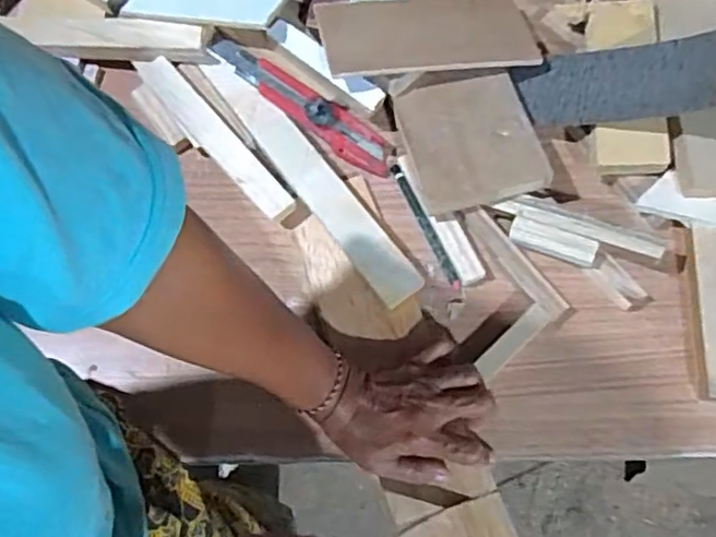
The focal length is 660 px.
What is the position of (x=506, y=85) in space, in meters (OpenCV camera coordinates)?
(0.122, -0.150, 0.546)

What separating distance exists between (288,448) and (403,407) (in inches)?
3.69

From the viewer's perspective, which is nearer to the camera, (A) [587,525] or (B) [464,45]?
(B) [464,45]

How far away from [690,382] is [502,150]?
0.715ft

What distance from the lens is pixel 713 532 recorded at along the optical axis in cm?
115.3

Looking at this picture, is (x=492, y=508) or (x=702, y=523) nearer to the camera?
(x=492, y=508)

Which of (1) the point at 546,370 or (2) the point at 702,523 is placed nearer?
(1) the point at 546,370

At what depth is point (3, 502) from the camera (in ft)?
0.695

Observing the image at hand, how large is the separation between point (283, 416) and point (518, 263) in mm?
212

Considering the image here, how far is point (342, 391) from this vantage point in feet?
1.485

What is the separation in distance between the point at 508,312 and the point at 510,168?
110mm

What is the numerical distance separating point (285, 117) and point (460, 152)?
0.148 m

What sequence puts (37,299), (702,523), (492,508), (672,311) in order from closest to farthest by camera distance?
(37,299) → (492,508) → (672,311) → (702,523)

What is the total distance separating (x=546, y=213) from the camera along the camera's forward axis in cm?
51.3

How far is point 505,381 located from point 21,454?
1.171ft

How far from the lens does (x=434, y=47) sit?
538 mm

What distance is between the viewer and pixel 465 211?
1.710 feet

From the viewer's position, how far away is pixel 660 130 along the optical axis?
516 millimetres

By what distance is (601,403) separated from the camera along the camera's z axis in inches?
19.16

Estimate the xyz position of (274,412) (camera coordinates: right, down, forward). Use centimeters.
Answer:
(-6.2, 10.7, 48.6)

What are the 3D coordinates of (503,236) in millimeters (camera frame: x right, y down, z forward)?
(111, -25, 511)

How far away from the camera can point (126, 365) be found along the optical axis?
0.496 meters

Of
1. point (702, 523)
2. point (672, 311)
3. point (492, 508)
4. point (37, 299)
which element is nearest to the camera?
point (37, 299)
